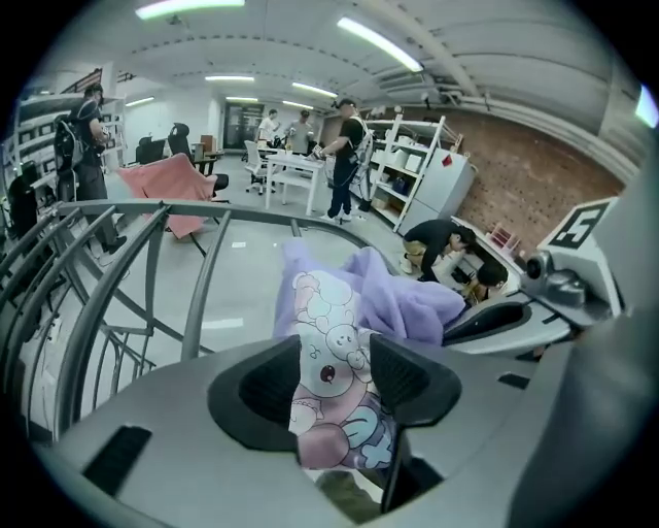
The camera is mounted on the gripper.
How far away from the viewer does the spot at (x=226, y=235) sit?
Answer:
1.44 metres
Which one is more in the foreground, the spot at (x=344, y=212) or the spot at (x=387, y=186)?
Answer:
the spot at (x=344, y=212)
Which is farther away in this picture, the spot at (x=375, y=121) or the spot at (x=194, y=205)?
Answer:
the spot at (x=375, y=121)
how far is it the spot at (x=390, y=189) to the spot at (x=276, y=295)
Answer:
2.63 metres
The spot at (x=276, y=295) — depth?
Answer:
1.09 metres
The spot at (x=344, y=212) is how far from the spot at (x=375, y=121)?
Answer:
2.38 metres
the camera and the spot at (x=390, y=189) less than 1.3 metres apart?
Answer:
no
Can you estimate how far the spot at (x=226, y=235) is from the spot at (x=194, y=205)?
Answer:
1.57 metres
